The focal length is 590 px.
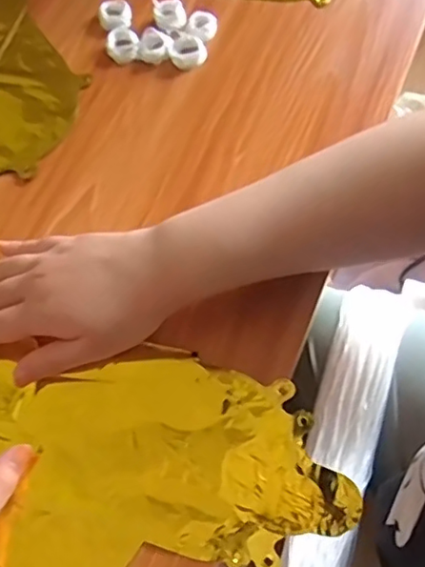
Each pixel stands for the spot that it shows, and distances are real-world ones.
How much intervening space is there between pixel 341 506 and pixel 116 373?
17.1 cm

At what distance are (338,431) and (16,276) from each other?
1.176 ft

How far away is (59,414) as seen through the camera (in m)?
0.384

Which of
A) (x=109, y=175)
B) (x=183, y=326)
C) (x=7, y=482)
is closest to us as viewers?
(x=7, y=482)

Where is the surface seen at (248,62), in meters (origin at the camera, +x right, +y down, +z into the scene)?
(0.031, -0.191, 0.537)

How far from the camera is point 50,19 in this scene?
57.5cm

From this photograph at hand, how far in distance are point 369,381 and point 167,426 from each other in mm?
284

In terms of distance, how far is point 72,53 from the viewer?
0.557 metres

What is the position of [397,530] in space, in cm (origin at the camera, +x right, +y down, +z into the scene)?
(13.6, 18.1, 41.4)

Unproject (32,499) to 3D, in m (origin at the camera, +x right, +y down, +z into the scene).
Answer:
(-0.115, 0.138, 0.359)

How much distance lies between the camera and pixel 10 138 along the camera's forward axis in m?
0.508

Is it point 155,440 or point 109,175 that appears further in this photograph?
point 109,175

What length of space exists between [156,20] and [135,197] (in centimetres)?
18.5

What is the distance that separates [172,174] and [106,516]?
26.9 centimetres

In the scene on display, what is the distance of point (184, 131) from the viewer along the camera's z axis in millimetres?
505

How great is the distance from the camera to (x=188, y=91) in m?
0.527

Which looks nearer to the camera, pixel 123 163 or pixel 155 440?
pixel 155 440

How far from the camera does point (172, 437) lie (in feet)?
1.219

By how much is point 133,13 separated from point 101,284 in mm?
311

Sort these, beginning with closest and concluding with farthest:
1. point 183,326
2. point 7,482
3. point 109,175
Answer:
point 7,482
point 183,326
point 109,175

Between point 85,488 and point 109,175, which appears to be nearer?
point 85,488

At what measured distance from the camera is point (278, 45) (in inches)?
21.38

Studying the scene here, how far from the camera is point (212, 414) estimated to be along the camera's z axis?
37.6 cm
